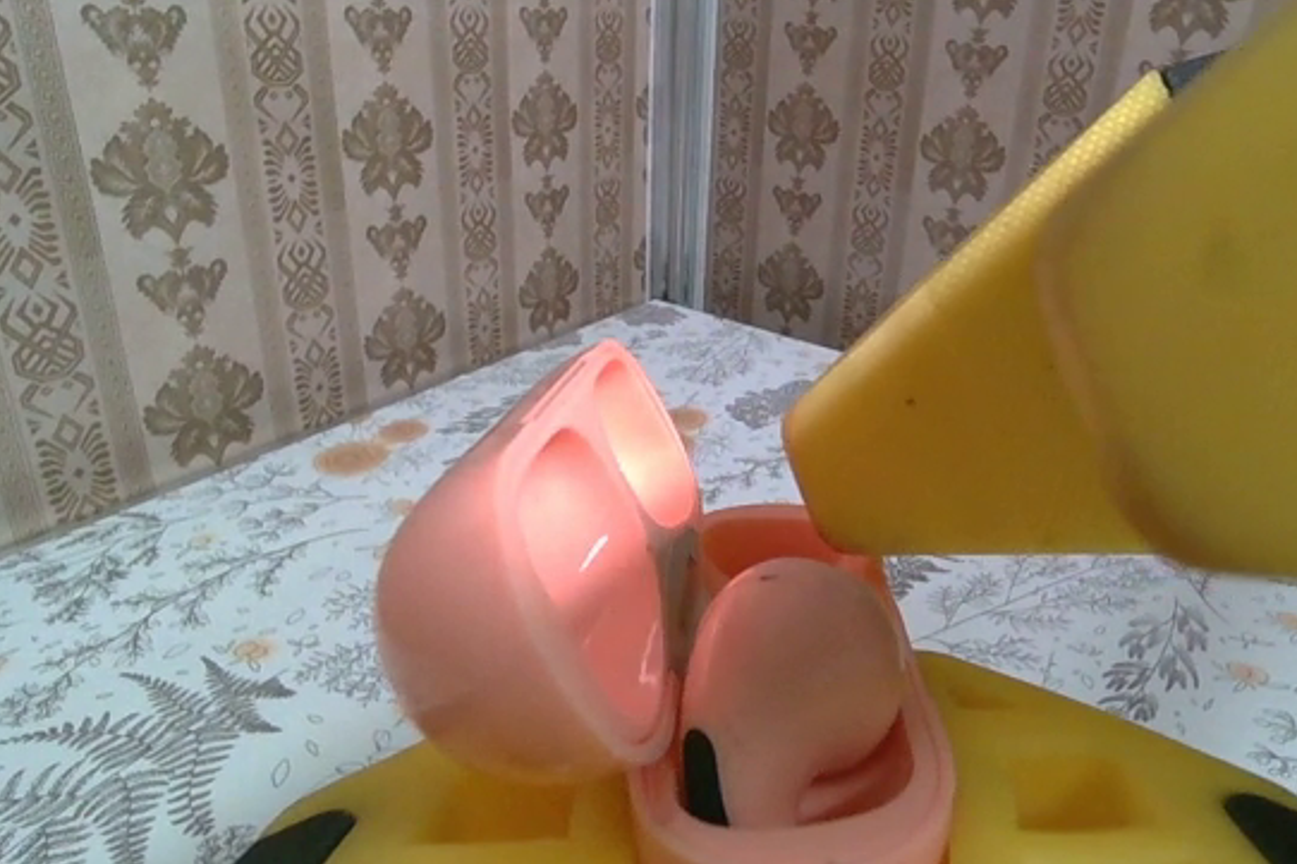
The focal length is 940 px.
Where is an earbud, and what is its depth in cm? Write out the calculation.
Position in the image: (798, 692)
Edges: (693, 665), (891, 731)
Span in pixels = √((891 - 693)² + (731 - 665)²) = 209 px
Actual span ≈ 1.4 cm
Distance = focal length · actual span / span in pixels = 940 · 1.4 / 209 = 6.3 cm
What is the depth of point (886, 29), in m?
0.717
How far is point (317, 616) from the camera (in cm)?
41.0
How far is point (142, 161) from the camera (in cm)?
48.0
